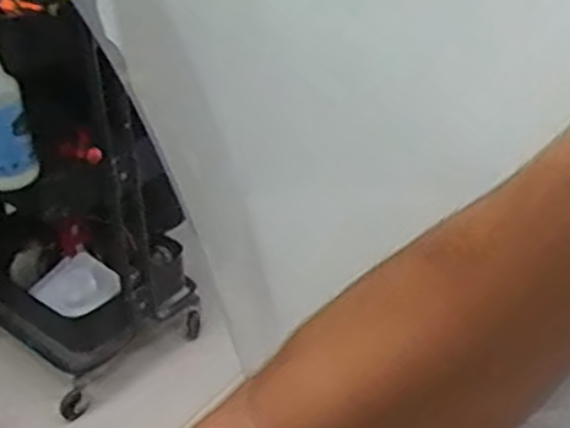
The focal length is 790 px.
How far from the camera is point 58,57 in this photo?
1.25m

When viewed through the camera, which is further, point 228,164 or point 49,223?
point 49,223

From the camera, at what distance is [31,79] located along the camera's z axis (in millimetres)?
1299

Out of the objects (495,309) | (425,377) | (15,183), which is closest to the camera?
(495,309)

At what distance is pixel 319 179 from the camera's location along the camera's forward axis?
1631mm

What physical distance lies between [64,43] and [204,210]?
1.667 ft

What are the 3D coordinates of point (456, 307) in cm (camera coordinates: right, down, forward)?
(5.3, 2.9, 24.5)

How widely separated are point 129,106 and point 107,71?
0.08 m

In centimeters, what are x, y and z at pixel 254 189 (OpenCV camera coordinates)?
(-6.3, -5.0, 161.1)

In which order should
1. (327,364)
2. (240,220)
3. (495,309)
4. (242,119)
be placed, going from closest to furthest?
(495,309)
(327,364)
(242,119)
(240,220)

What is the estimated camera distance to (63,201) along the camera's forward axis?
1.60 metres

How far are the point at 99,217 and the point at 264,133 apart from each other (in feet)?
1.33

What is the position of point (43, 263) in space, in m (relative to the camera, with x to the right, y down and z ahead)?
(-0.537, 0.109, 1.731)

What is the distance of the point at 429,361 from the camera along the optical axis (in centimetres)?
25.7

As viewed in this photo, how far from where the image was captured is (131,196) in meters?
1.54

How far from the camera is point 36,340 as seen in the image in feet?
5.86

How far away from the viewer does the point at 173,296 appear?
170.2 centimetres

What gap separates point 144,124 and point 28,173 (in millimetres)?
227

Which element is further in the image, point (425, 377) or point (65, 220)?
point (65, 220)

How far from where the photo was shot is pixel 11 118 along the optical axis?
4.095ft

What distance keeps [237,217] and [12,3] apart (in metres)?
0.61

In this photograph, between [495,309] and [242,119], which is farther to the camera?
[242,119]

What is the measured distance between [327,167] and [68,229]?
22.42 inches
